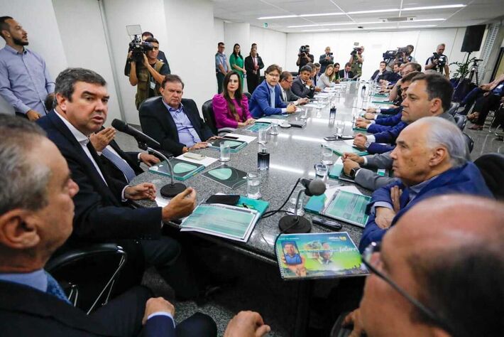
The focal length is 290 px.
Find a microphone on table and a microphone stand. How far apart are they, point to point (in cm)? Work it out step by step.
Microphone on table: at (144, 146), depth ≈ 126.8 cm
Microphone stand: at (170, 186), depth ≈ 118.0 cm
Offset across the image ≈ 22.0 cm
Depth offset = 126.8 - 118.0 = 8.8 cm
Straight-line distance = sqrt(offset across the image^2 + depth offset^2) = sqrt(22.0^2 + 8.8^2) = 23.7 cm
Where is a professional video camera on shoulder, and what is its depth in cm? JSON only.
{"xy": [138, 43], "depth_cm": 256.3}
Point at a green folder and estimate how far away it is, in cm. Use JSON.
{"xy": [178, 168], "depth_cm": 135.8}
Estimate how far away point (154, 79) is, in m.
2.732
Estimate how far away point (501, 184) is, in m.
0.894
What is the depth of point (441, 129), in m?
0.954
